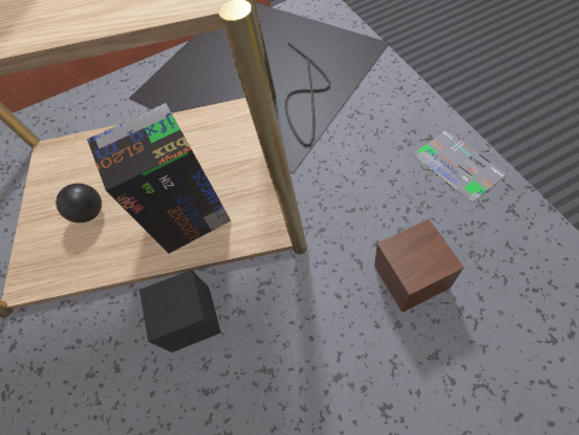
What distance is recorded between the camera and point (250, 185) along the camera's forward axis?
438 mm

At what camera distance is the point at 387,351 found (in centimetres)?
33.9

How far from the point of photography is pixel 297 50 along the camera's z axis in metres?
0.55

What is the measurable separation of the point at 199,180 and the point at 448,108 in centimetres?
31.3

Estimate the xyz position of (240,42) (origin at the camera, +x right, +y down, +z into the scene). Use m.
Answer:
(-0.023, -0.082, 0.187)

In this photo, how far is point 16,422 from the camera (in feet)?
1.17

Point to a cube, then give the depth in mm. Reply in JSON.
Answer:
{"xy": [179, 312], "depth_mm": 334}

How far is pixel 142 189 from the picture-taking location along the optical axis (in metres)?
0.32

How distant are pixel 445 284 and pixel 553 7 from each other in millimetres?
1867

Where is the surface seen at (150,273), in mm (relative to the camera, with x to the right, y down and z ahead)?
(-141, 57, 401)

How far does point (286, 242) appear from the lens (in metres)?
0.40

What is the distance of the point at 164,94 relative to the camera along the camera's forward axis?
543 mm

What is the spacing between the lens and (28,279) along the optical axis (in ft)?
1.37

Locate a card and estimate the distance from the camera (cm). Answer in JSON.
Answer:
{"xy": [460, 166], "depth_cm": 42.2}

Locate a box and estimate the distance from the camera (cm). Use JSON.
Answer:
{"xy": [158, 179], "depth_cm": 32.4}

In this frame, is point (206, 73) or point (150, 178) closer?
point (150, 178)

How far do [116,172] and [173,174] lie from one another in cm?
4.2

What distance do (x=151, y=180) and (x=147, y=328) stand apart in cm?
12.3
